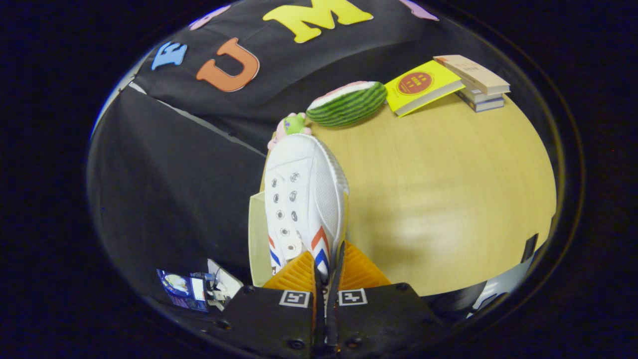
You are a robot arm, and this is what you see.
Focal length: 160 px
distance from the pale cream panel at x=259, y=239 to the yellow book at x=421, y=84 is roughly 68 centimetres
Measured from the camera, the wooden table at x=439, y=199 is 29 centimetres away.
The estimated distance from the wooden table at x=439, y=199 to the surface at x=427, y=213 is 5 centimetres.
